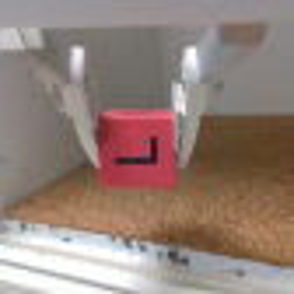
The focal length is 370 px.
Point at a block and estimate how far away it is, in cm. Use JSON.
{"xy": [138, 148], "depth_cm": 18.0}
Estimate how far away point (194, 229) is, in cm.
22.5
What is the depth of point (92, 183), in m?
0.311
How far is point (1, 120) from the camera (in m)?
0.273
